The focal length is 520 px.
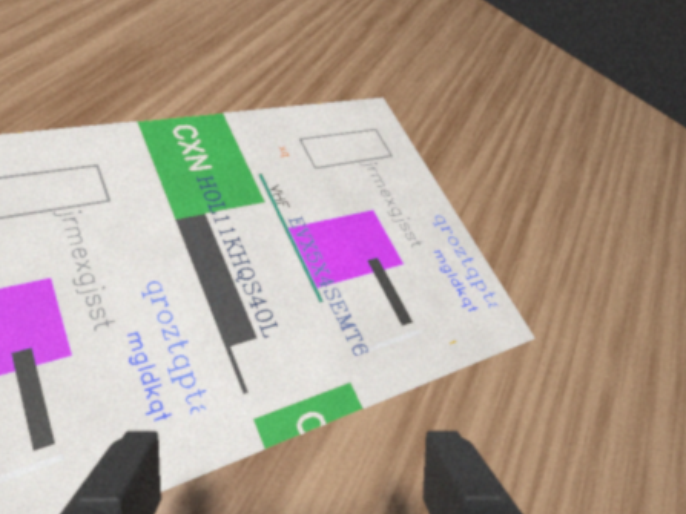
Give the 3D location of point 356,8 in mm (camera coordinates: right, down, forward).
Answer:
(11, -214, 464)

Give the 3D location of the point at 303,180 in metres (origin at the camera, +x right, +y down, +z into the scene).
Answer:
(-0.026, -0.049, 0.336)

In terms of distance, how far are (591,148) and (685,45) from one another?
0.23 meters

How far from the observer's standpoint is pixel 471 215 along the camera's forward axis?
0.37 metres

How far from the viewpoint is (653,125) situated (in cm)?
53.0

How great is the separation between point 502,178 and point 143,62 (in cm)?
27.0

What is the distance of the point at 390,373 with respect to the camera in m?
0.28

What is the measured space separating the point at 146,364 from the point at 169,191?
0.348 ft

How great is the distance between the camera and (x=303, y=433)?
0.25 metres

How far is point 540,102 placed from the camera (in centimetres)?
48.4

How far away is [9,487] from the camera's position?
0.19 m

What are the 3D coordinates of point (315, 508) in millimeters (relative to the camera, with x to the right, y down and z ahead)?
(-13, 116, 232)

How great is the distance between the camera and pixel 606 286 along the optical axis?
383 mm

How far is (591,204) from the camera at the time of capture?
428 mm

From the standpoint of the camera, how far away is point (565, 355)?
0.33 metres
